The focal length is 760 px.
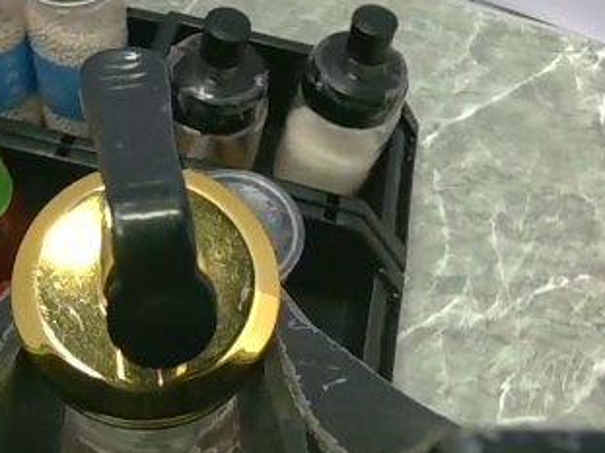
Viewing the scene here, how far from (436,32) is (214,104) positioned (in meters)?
0.29

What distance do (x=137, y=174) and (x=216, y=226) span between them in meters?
0.02

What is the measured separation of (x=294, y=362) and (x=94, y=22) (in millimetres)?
363

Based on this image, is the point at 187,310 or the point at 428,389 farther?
the point at 428,389

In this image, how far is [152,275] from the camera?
0.10 metres

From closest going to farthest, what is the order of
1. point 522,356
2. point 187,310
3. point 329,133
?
1. point 187,310
2. point 329,133
3. point 522,356

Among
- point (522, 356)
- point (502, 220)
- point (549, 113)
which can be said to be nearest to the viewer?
point (522, 356)

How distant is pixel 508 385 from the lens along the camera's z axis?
0.47 meters

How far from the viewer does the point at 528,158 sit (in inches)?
22.46

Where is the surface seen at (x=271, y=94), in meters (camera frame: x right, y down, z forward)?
(-0.021, -0.089, 0.508)

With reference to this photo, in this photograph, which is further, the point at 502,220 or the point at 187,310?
the point at 502,220

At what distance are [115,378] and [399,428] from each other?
0.165 ft

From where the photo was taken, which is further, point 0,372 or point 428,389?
point 428,389

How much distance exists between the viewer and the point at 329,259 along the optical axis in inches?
17.36

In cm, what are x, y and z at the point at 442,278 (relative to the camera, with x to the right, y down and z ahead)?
(8.7, 3.3, 50.3)

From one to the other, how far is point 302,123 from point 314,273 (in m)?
0.09

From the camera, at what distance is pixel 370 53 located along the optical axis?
0.41 metres

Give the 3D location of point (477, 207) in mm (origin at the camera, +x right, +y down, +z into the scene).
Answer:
(117, -14, 539)

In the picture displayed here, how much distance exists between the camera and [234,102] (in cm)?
40.5

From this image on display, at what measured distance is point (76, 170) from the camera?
0.41 m

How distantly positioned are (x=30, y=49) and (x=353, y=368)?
40.7 cm

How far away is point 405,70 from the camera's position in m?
0.44

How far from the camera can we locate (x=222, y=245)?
0.398ft
